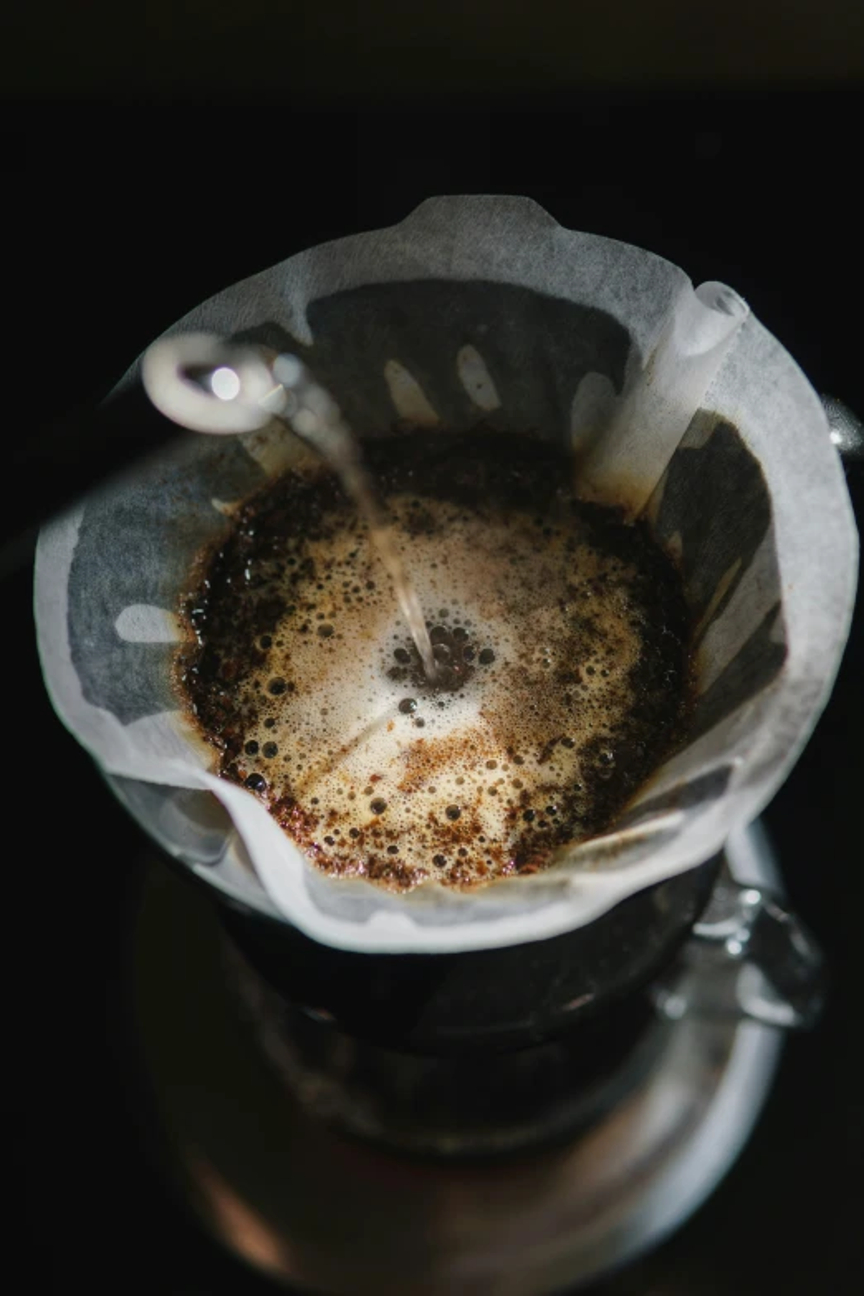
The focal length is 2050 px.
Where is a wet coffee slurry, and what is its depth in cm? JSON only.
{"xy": [495, 641], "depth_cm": 34.5}
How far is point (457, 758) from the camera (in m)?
0.332
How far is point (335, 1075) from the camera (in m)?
0.401
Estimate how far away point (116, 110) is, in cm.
44.8
